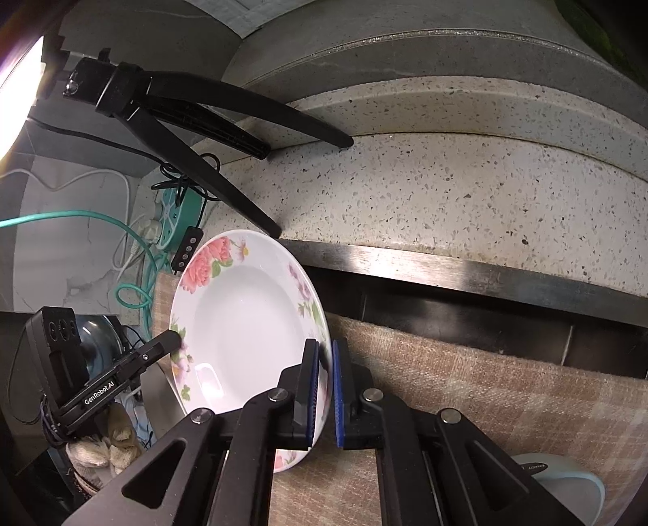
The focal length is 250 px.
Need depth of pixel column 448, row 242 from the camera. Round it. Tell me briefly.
The camera sees pixel column 448, row 242 at a depth of 15 cm.
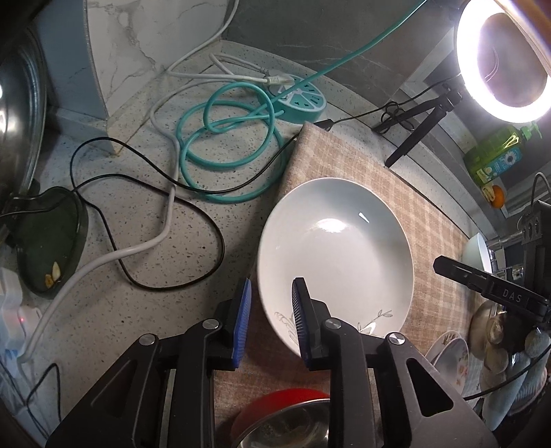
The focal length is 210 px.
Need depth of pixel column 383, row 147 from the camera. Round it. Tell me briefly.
The camera sees pixel column 383, row 147 at a depth of 37 cm.
